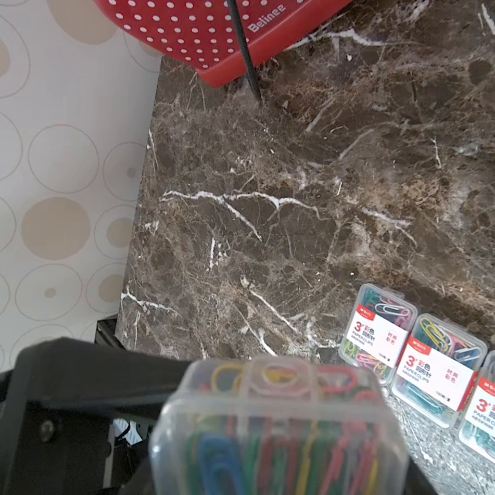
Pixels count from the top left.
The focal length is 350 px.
**Question:** What is the longest dimension of the case @ 444,354?
**Answer:** Somewhere around 7.0 centimeters.

**Question:** What distance is the case @ 444,354 from the camera at?
**Answer:** That's 26.4 centimeters.

